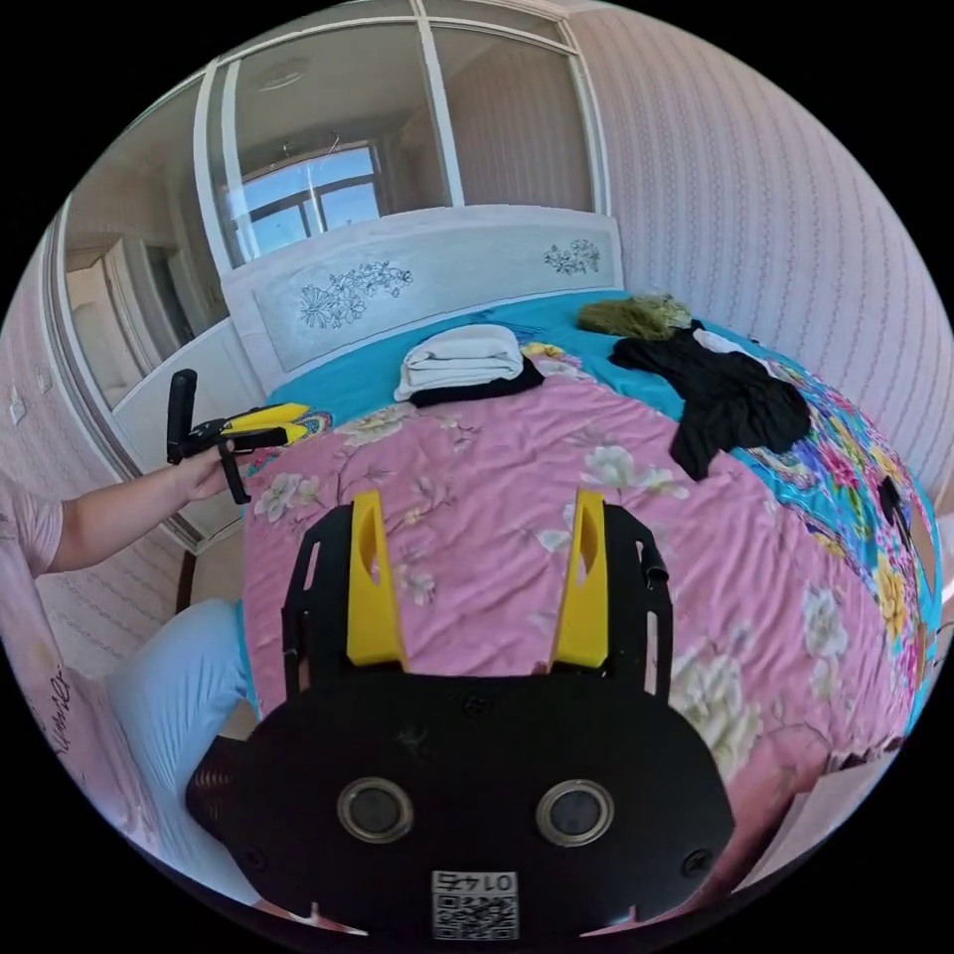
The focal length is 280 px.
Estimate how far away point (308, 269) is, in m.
0.654
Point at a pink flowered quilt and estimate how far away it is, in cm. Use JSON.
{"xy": [472, 482], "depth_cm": 40.1}
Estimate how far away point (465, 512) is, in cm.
36.6
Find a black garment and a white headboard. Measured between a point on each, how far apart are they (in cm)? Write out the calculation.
Black garment: at (528, 379), depth ≈ 55.8 cm
White headboard: at (309, 303), depth ≈ 72.0 cm
Offset in the image plane ≈ 78.7 cm
Depth offset = 72.0 - 55.8 = 16.2 cm
Total distance = sqrt(offset in the image plane^2 + depth offset^2) = sqrt(78.7^2 + 16.2^2) = 80.4 cm
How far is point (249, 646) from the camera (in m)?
0.266
